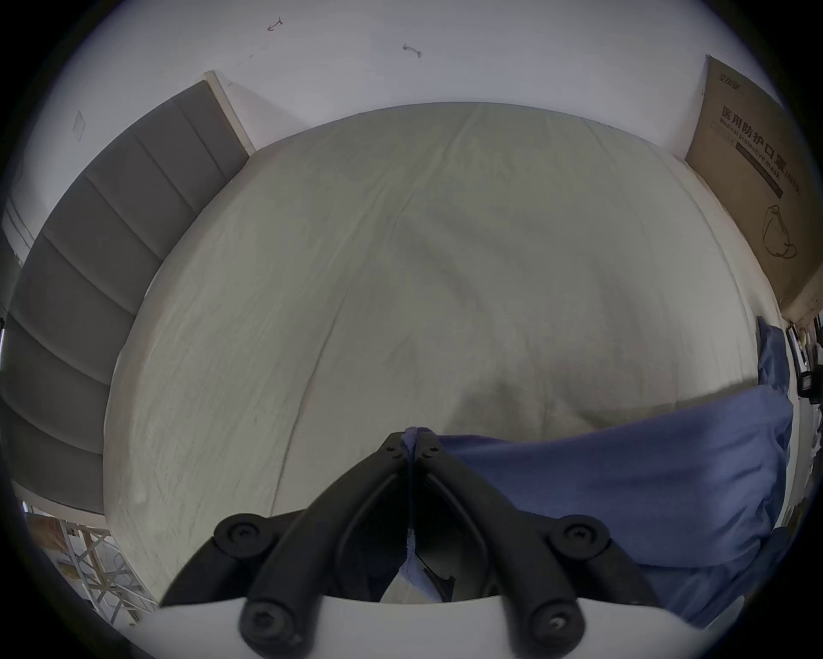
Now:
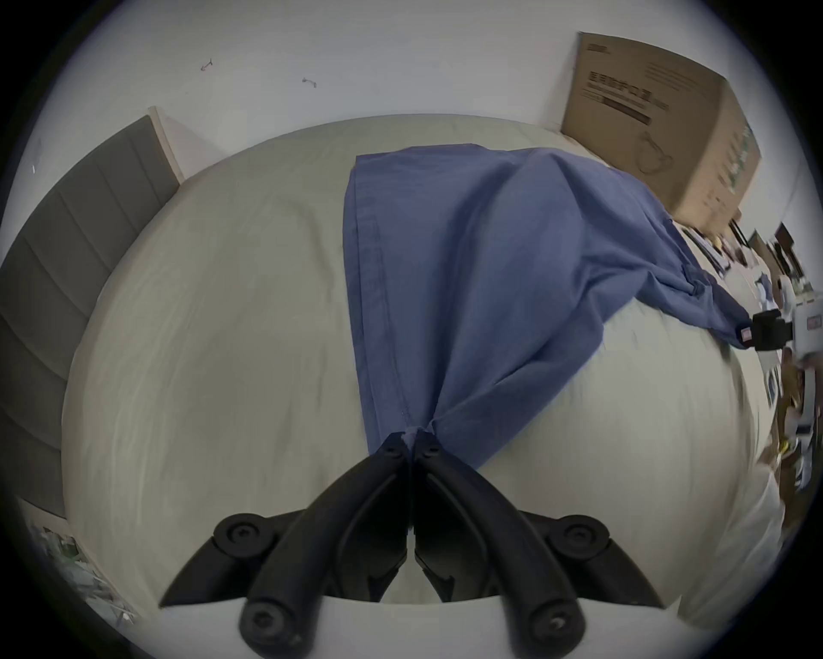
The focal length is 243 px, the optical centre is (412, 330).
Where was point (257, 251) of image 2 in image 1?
[387, 369]
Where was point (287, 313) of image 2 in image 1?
hidden
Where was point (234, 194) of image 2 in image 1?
[322, 198]
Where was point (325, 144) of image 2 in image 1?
[448, 137]
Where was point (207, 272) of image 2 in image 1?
[297, 373]
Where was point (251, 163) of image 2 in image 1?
[341, 146]
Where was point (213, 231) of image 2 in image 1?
[294, 271]
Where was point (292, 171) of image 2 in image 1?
[412, 180]
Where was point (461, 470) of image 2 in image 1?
on the gripper
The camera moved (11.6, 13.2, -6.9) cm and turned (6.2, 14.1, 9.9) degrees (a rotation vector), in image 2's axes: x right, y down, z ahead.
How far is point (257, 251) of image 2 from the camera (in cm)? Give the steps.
In image 1: (387, 369)
Lens distortion: too large to triangulate
Depth by eye ≈ 21.6 cm
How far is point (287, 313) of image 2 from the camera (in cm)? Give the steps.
In image 1: hidden, so can't triangulate
Depth by eye ≈ 17.2 cm
